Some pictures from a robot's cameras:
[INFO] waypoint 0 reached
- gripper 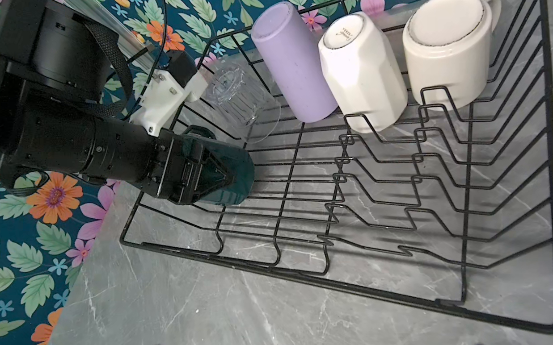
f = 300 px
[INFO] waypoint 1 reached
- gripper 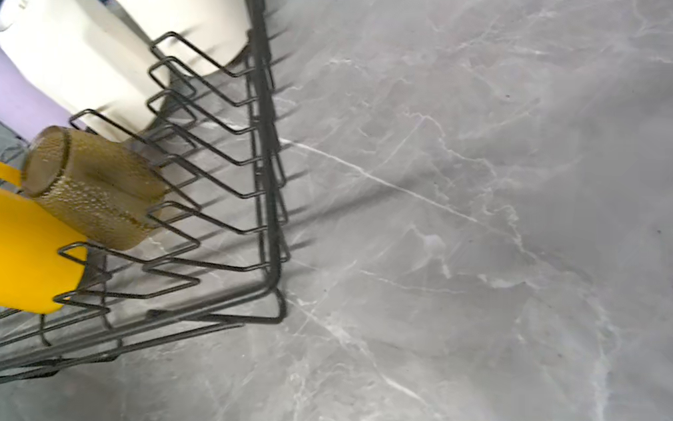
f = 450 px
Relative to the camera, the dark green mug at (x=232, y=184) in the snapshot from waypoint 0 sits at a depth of 0.404 m.
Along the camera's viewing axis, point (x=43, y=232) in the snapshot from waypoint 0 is 0.681 m out.
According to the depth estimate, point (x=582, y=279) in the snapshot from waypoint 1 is 0.240 m from the camera.
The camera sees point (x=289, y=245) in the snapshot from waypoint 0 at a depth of 0.400 m.
